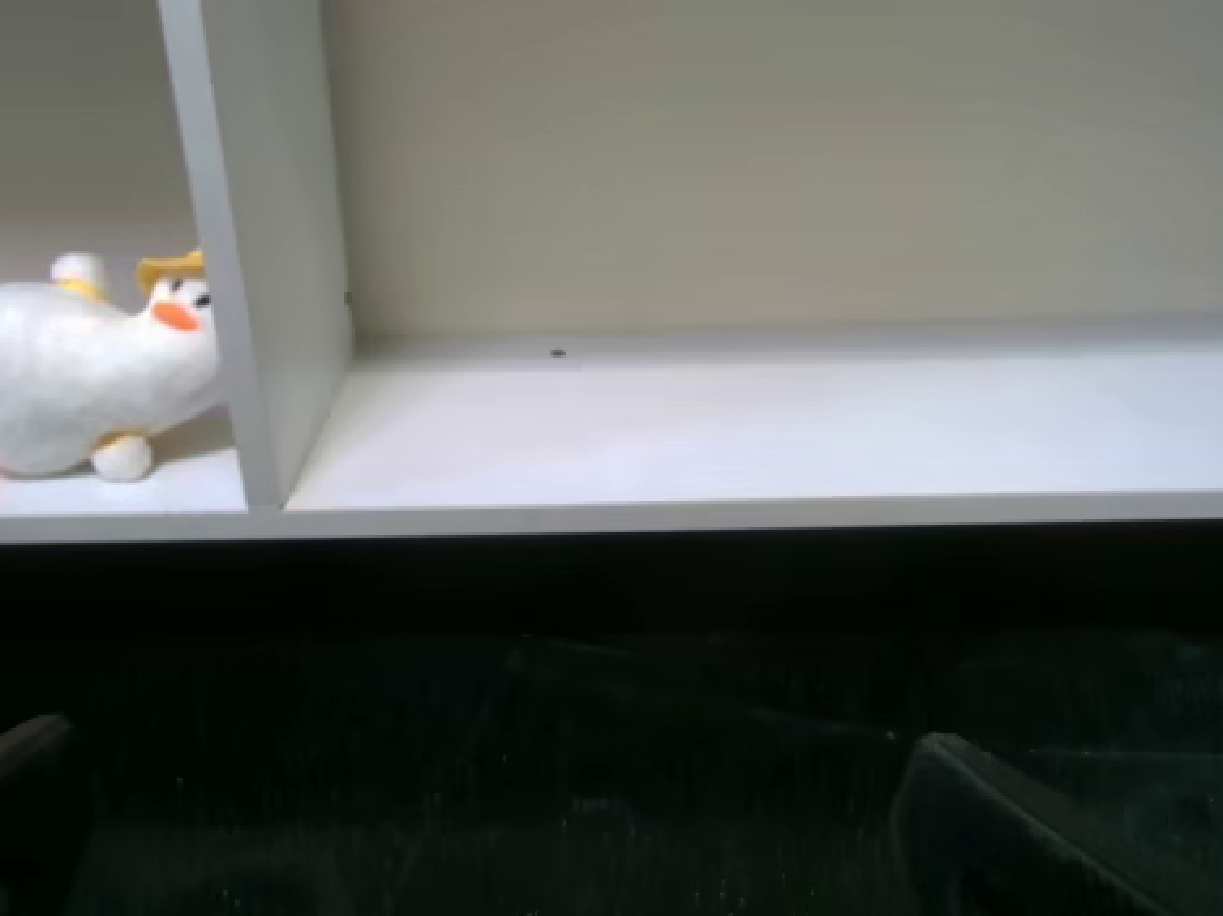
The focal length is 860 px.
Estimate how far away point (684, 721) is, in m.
0.344
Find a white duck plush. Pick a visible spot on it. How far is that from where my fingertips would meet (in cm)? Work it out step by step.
Where the fingertips would meet: pixel (496, 741), depth ≈ 9.9 cm
White duck plush: pixel (71, 374), depth ≈ 33.1 cm
Ahead = object depth - fingertip depth = 33.1 - 9.9 = 23.2 cm
Right of the fingertips ≈ -16.4 cm
Down from the fingertips ≈ -7.1 cm
Distance = √(ahead² + right² + down²) = √(23.2² + (-16.4)² + (-7.1)²) = 29.3 cm
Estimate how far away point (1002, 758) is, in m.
0.318
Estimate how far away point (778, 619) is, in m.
0.395
